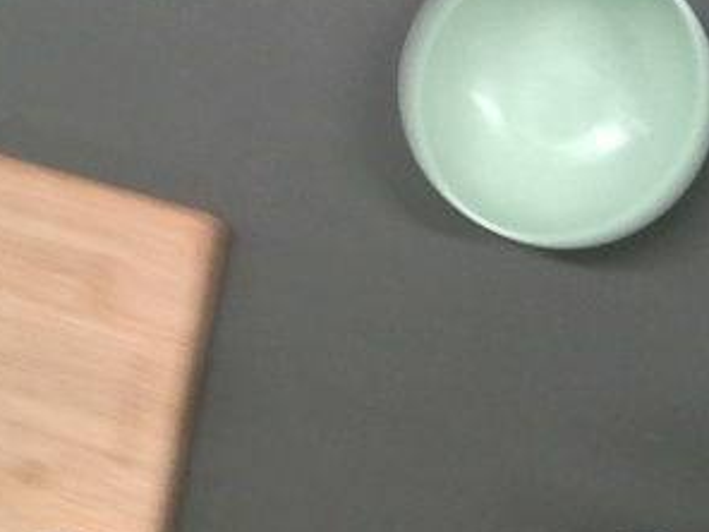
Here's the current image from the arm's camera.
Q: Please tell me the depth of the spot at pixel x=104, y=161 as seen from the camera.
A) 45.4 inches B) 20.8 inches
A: B
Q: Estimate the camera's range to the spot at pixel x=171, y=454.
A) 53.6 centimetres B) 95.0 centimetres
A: A
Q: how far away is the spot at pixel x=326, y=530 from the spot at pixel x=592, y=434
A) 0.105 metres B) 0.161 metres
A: B
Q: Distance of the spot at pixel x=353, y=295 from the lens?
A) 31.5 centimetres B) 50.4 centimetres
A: B
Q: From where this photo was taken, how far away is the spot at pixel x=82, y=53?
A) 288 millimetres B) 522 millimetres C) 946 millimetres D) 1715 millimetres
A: B
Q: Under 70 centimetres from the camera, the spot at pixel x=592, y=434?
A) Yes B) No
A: A
